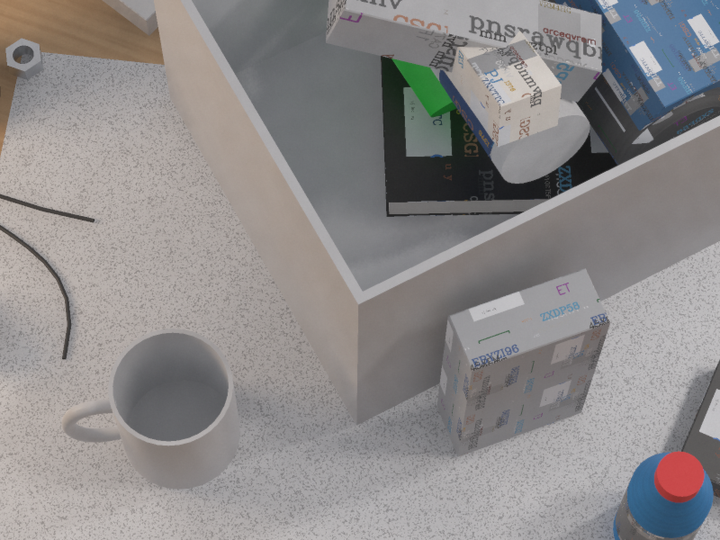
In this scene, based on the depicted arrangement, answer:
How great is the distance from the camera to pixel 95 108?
58.63 inches

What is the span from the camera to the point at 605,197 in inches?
48.97

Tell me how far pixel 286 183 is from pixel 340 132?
10.40 inches

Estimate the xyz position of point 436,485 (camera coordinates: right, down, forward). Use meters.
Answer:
(0.054, 0.151, 1.369)

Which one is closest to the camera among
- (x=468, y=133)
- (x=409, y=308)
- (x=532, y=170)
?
(x=409, y=308)

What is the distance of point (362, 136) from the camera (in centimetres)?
147.8

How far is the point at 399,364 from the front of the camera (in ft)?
4.333

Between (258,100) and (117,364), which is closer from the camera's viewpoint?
(117,364)

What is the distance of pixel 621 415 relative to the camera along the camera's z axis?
4.565 ft

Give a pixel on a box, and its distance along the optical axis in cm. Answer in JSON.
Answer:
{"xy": [520, 361], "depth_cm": 124.1}

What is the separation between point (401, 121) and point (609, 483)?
309 millimetres

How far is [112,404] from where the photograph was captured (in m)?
1.293

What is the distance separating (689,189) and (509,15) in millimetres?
170

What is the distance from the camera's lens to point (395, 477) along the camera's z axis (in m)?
1.372

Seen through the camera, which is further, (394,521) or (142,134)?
(142,134)

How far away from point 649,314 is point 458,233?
0.497 feet

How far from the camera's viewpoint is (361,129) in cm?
148.0

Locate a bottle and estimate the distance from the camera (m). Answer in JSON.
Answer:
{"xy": [664, 499], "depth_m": 1.253}

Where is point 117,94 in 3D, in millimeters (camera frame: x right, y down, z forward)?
(-185, -134, 1494)
